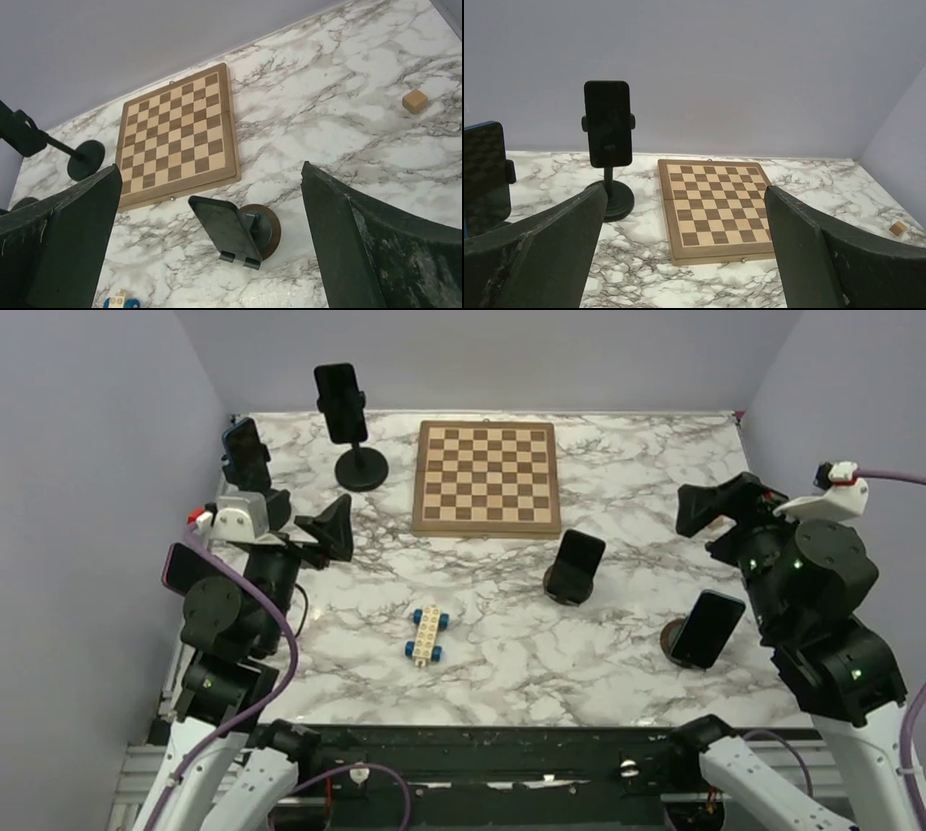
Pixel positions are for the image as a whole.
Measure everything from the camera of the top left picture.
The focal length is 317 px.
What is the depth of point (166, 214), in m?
0.61
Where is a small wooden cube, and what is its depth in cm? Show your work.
Pixel: (416, 99)
Opposite edges: (407, 93), (423, 109)
Size in the image = sqrt((423 - 407)^2 + (109 - 93)^2) = 23 px
True size: about 3.6 cm
Depth = focal length * true size / size in the image = 317 * 3.6 / 23 = 49.6 cm
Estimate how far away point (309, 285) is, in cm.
44.6
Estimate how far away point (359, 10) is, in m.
0.66
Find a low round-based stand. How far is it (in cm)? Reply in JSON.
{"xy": [268, 227], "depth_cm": 50.3}
